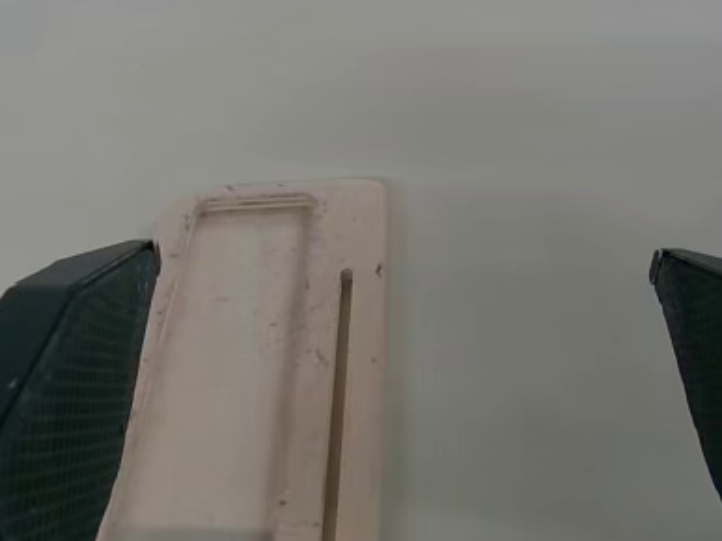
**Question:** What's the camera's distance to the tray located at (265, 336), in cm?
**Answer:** Depth: 16.3 centimeters.

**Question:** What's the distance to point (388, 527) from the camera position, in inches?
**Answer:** Looks like 5.1 inches.

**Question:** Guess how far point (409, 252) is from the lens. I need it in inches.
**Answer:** Estimated at 6.9 inches.

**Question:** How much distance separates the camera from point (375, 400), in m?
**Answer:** Roughly 0.148 meters.

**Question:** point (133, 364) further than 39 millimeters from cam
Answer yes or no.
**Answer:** Yes.

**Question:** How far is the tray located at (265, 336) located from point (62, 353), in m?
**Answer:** ~0.094 meters

